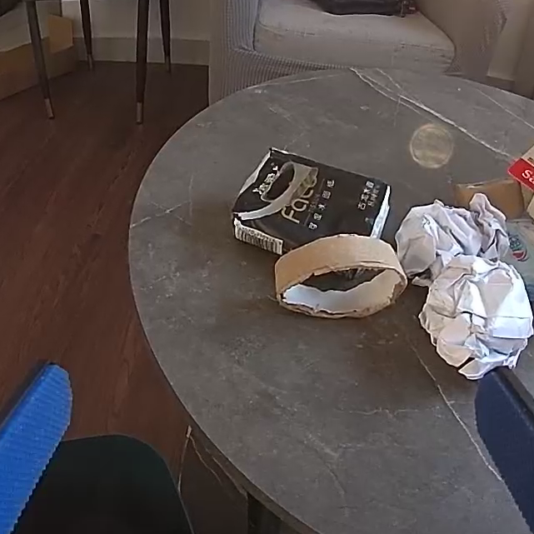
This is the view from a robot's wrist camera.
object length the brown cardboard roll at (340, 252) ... 6 cm
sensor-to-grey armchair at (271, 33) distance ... 110 cm
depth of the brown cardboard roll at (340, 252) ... 22 cm
